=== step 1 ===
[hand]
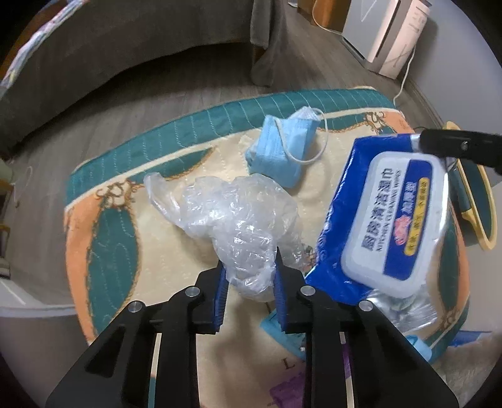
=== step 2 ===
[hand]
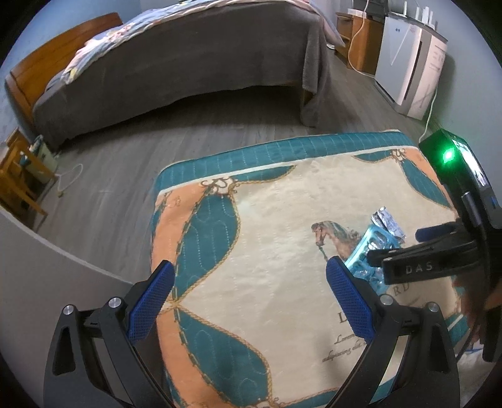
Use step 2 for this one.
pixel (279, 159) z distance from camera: 281 millimetres
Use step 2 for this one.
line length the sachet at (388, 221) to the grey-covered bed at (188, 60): 777 millimetres
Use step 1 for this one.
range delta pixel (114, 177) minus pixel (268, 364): 40 millimetres
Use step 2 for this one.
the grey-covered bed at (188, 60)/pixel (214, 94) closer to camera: the grey-covered bed at (188, 60)
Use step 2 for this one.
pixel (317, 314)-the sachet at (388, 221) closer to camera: pixel (317, 314)
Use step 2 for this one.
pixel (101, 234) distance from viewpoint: 520 millimetres
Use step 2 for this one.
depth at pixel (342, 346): 155 millimetres
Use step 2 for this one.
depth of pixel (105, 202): 589 millimetres
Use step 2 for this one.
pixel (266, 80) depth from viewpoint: 587 millimetres
